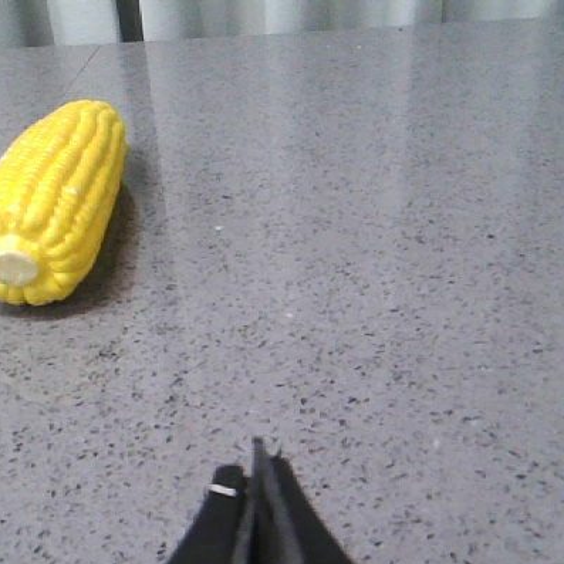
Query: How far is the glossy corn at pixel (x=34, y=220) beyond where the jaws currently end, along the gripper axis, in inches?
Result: 5.6 in
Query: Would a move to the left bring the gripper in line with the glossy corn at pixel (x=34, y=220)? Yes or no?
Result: yes
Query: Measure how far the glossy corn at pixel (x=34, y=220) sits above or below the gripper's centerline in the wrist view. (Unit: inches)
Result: up by 0.7 in
